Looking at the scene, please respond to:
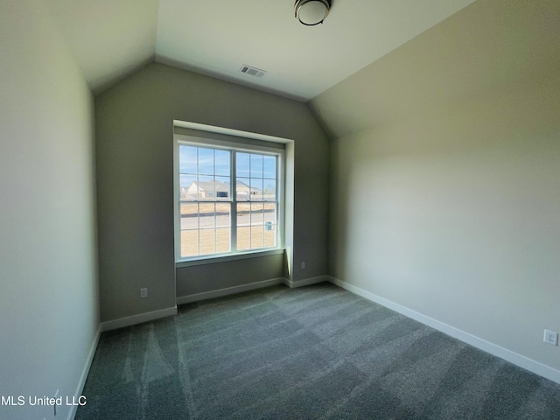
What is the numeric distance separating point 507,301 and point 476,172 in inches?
49.2

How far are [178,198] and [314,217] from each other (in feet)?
7.09

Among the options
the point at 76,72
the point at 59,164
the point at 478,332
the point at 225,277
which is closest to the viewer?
the point at 59,164

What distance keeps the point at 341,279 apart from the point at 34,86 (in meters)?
4.02

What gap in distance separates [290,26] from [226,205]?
7.66ft

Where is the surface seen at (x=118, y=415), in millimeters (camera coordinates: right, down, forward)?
(-1081, 1374, 1600)

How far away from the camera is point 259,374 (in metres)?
2.00

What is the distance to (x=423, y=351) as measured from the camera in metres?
2.32

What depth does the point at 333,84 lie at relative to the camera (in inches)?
126

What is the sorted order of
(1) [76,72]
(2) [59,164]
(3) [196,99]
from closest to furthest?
(2) [59,164], (1) [76,72], (3) [196,99]

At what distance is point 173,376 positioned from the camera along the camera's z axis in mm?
1954

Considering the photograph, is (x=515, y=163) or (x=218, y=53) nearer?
(x=515, y=163)

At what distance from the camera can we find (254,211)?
3.87 meters

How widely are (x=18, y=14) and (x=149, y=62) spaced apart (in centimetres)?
190

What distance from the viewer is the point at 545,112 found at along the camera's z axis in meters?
1.99

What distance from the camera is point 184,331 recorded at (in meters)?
2.61

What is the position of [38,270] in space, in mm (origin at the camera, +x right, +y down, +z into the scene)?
(-1185, 298, 1170)

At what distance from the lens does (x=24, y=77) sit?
3.45ft

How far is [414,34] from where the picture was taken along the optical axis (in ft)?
7.15

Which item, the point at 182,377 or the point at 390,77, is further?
the point at 390,77

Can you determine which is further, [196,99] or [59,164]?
[196,99]

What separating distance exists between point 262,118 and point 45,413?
337 centimetres

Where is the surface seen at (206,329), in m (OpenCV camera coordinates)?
(-0.82, 1.32, 2.64)
